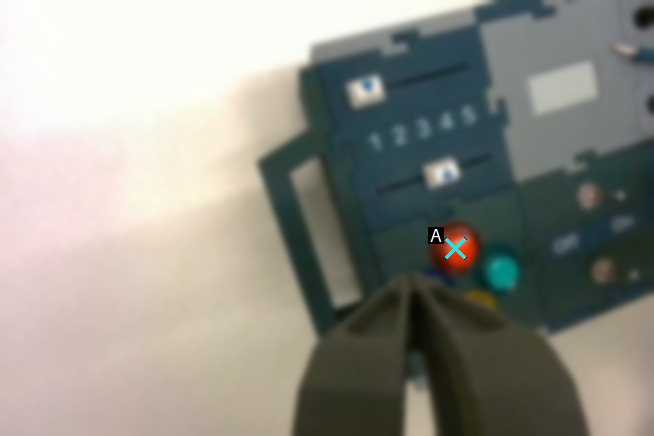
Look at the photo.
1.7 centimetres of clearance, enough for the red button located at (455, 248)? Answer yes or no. no
